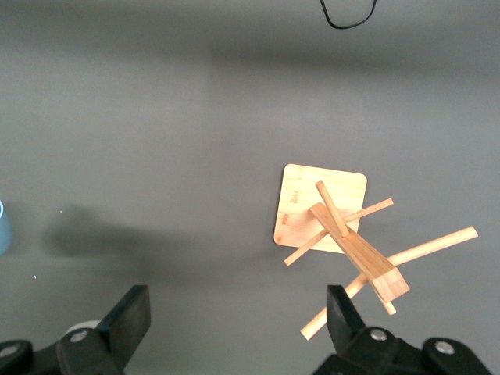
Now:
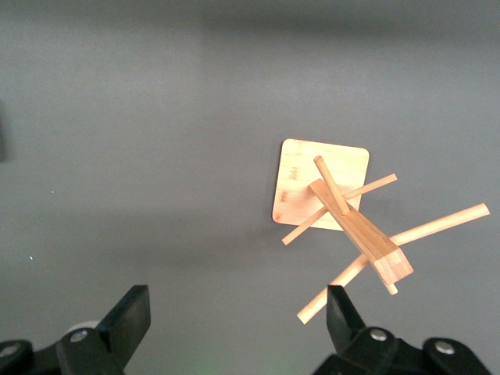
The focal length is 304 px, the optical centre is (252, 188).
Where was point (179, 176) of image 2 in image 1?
[184, 198]
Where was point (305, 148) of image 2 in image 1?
[305, 173]
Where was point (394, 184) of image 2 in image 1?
[391, 208]
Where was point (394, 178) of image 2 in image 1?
[391, 202]
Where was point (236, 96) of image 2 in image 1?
[240, 123]
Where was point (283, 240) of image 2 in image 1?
[285, 261]
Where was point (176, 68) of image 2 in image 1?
[184, 96]
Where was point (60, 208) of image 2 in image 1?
[67, 227]
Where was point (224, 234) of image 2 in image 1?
[226, 255]
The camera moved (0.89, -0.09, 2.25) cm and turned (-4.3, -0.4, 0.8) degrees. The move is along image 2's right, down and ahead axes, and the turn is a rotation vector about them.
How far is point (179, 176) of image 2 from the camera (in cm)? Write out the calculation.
In image 1: (184, 198)
Lens distortion: small
Without the rotation = (184, 198) rotated by (4.3, 0.4, -0.8) degrees = (186, 176)
Shift in x = 186 - 179 = 7 px, too small to triangulate
Depth by eye ~ 57.6 cm
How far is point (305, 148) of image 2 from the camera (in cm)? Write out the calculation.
In image 1: (305, 173)
Lens distortion: small
Without the rotation = (305, 173) rotated by (4.3, 0.4, -0.8) degrees = (307, 149)
Shift in x = 307 - 305 = 2 px, too small to triangulate
Depth by eye ~ 55.2 cm
